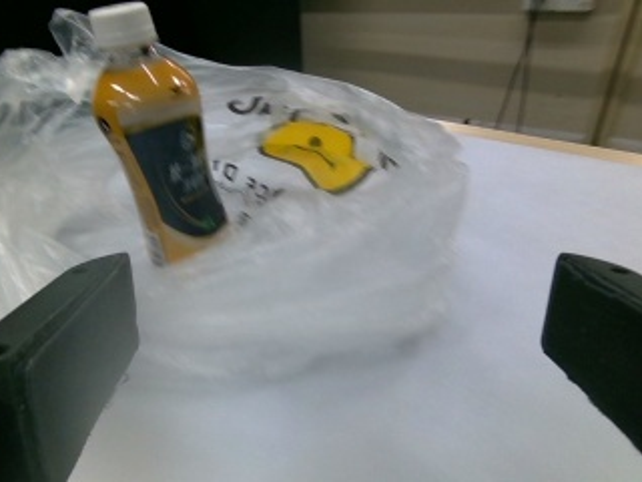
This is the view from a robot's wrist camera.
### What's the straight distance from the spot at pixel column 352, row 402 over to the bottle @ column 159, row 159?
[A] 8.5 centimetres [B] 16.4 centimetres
[B]

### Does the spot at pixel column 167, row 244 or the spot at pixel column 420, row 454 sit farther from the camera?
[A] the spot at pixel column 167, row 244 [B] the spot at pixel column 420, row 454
[A]

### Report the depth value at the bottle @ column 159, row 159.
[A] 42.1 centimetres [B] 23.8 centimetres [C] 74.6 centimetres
[B]

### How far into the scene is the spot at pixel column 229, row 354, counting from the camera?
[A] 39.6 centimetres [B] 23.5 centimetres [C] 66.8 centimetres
[B]

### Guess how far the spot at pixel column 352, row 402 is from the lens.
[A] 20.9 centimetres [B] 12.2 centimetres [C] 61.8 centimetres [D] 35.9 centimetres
[A]

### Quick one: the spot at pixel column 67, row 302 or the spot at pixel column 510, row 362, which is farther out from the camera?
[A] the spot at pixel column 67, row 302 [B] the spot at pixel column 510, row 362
[B]

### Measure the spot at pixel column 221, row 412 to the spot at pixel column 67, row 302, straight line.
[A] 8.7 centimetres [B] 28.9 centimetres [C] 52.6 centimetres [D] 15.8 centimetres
[D]

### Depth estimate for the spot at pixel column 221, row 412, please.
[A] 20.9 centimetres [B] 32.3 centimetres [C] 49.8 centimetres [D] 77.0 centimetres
[A]

